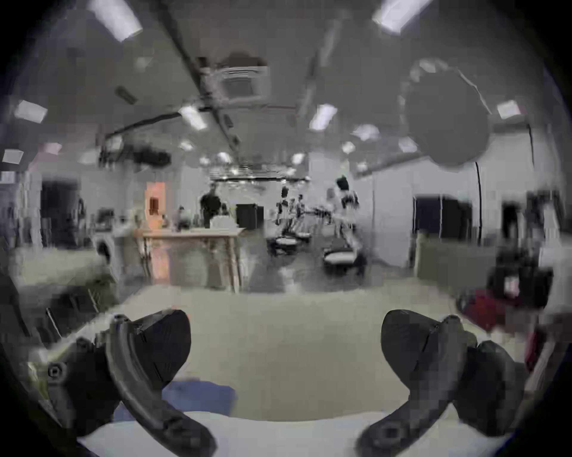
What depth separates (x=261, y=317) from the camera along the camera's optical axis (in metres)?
0.736

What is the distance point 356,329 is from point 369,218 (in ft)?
10.311

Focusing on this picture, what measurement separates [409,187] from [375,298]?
2287mm

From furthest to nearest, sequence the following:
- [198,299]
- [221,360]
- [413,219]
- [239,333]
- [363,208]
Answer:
[363,208] → [413,219] → [198,299] → [239,333] → [221,360]

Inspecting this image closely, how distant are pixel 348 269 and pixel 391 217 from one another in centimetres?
132.0

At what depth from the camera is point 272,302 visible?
89.9 cm

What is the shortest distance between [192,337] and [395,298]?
1159mm

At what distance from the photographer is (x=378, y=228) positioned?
10.062 feet

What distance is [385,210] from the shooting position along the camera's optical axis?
112.60 inches

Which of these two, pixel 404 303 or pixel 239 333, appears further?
pixel 404 303

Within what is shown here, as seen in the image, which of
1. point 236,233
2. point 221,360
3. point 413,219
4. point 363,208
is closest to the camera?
point 221,360

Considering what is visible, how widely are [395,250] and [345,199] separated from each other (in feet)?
4.403

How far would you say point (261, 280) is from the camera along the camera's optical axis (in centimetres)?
230.8

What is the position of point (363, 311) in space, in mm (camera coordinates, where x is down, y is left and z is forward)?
(455, -424, 801)

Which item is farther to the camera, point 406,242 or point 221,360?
point 406,242

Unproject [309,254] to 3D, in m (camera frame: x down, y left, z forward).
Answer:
(0.595, -0.550, 3.874)

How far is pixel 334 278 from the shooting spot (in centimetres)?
245.3

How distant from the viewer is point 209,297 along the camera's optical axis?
850mm

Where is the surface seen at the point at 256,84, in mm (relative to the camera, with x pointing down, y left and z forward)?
(-2609, 531, 2273)

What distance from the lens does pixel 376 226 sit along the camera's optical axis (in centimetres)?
311.9

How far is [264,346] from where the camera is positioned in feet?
1.750

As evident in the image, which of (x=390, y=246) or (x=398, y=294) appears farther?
(x=390, y=246)

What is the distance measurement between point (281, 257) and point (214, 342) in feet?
9.959
